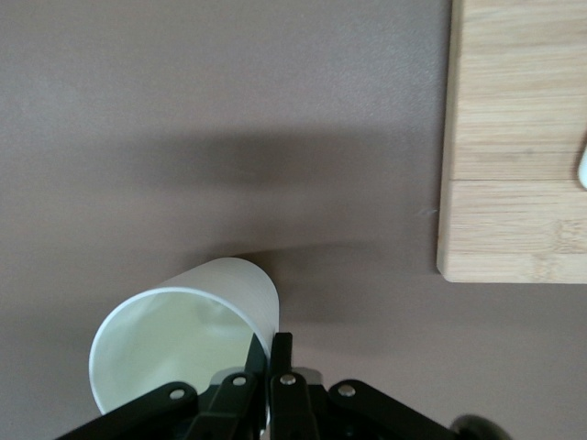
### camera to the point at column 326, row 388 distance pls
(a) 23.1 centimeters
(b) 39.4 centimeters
(a)

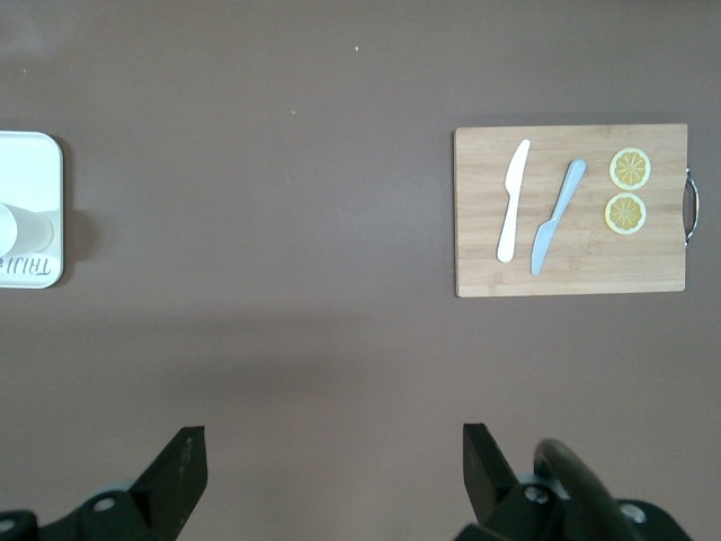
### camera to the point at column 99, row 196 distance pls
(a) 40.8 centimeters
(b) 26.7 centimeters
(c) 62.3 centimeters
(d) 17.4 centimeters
(c)

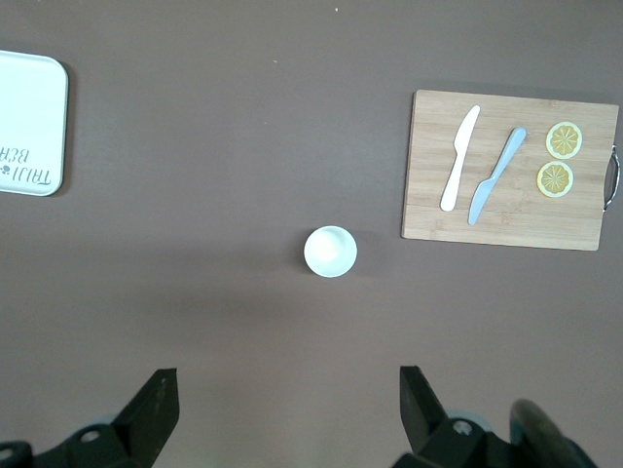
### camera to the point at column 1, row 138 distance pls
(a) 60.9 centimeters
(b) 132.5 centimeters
(a)

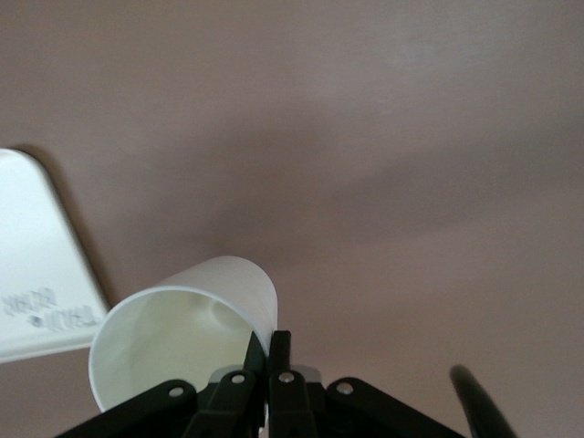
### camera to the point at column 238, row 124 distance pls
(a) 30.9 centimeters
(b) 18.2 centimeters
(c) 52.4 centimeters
(a)

